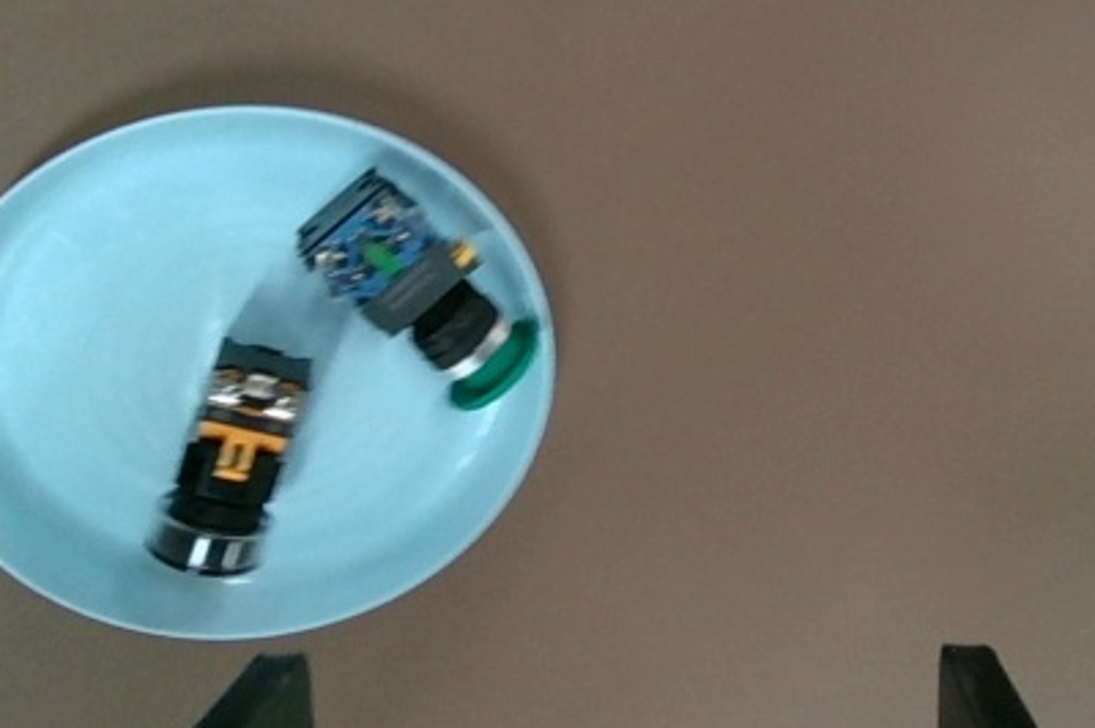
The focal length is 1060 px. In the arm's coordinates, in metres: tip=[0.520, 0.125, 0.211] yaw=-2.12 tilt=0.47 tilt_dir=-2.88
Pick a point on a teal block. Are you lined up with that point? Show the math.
Teal block: at (414, 283)
Where the gripper would land: (452, 250)
Gap right in the image ~ -0.013 m
Gap up in the image ~ -0.008 m
Image right, in the arm's axes = (cos(yaw), sin(yaw)) = (cos(-2.12), sin(-2.12)) = (-0.522, -0.853)
Image up, in the arm's axes = (-sin(yaw), cos(yaw)) = (0.853, -0.522)
Move = gap right * image right + gap up * image up = -0.013 * (-0.522, -0.853) + (-0.008) * (0.853, -0.522) = (0.000, 0.015) m
Target = tip + move = (0.520, 0.125) + (0.000, 0.015) = (0.520, 0.140) m
Distance to move = sqrt(0.000**2 + 0.015**2) = 0.015 m
Lined up (within 0.02 m)? 0.015 < 0.02, so yes
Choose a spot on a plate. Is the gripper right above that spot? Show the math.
Plate: at (64, 324)
Where the gripper would land: (452, 250)
Gap right in the image ~ -0.115 m
Gap up in the image ~ -0.014 m
Image right, in the arm's axes = (cos(yaw), sin(yaw)) = (cos(-2.12), sin(-2.12)) = (-0.522, -0.853)
Image up, in the arm's axes = (-sin(yaw), cos(yaw)) = (0.853, -0.522)
Move = gap right * image right + gap up * image up = -0.115 * (-0.522, -0.853) + (-0.014) * (0.853, -0.522) = (0.048, 0.105) m
Target = tip + move = (0.520, 0.125) + (0.048, 0.105) = (0.568, 0.230) m
Distance to move = sqrt(0.048**2 + 0.105**2) = 0.115 m
Lined up (within 0.02 m)? 0.115 >= 0.02, so no
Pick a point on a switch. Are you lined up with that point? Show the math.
Switch: at (234, 458)
Where the gripper would land: (452, 250)
Gap right in the image ~ -0.074 m
Gap up in the image ~ -0.058 m
Image right, in the arm's axes = (cos(yaw), sin(yaw)) = (cos(-2.12), sin(-2.12)) = (-0.522, -0.853)
Image up, in the arm's axes = (-sin(yaw), cos(yaw)) = (0.853, -0.522)
Move = gap right * image right + gap up * image up = -0.074 * (-0.522, -0.853) + (-0.058) * (0.853, -0.522) = (-0.011, 0.093) m
Target = tip + move = (0.520, 0.125) + (-0.011, 0.093) = (0.509, 0.218) m
Distance to move = sqrt((-0.011)**2 + 0.093**2) = 0.094 m
Lined up (within 0.02 m)? 0.094 >= 0.02, so no
